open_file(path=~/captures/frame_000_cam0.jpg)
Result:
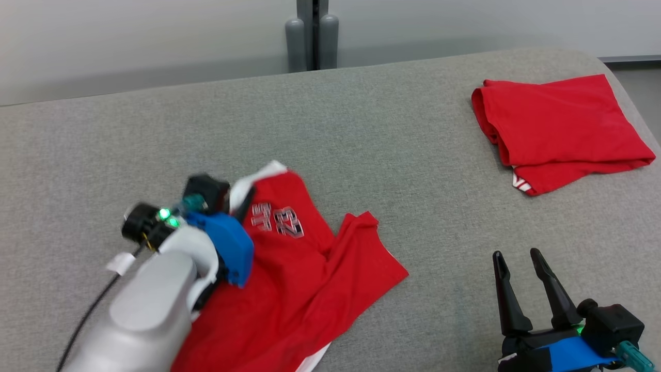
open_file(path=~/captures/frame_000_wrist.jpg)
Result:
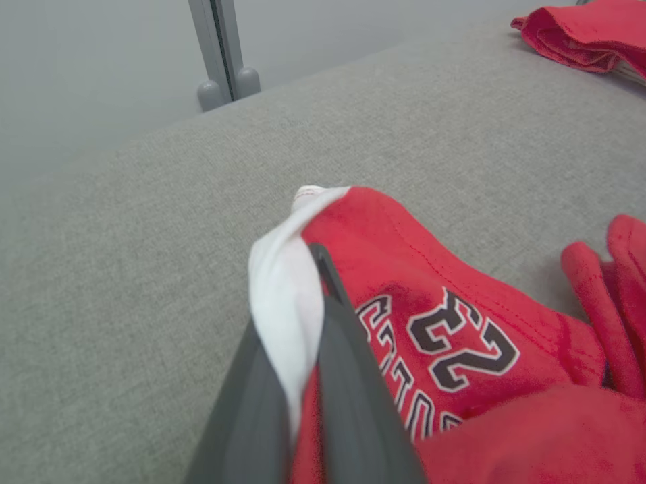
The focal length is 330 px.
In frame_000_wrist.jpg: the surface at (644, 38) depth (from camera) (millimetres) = 270
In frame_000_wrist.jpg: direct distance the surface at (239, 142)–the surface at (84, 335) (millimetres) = 157
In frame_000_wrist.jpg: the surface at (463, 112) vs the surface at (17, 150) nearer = surface at (463, 112)
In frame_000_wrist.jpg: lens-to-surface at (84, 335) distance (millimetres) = 153
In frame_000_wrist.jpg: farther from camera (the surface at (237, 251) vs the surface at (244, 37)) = surface at (244, 37)
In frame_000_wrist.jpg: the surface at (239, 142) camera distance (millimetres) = 241
